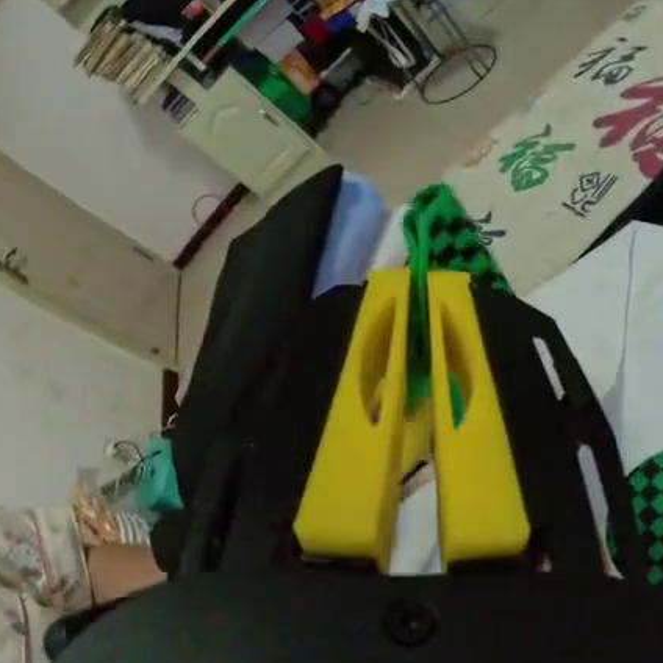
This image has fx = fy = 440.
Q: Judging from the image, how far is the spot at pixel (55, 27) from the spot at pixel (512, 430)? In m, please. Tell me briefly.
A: Looks like 3.28 meters.
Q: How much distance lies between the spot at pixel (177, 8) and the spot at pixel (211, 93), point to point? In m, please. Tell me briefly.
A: My estimate is 0.53 meters.
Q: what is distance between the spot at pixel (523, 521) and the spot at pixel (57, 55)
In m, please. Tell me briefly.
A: It comes to 3.29 meters.
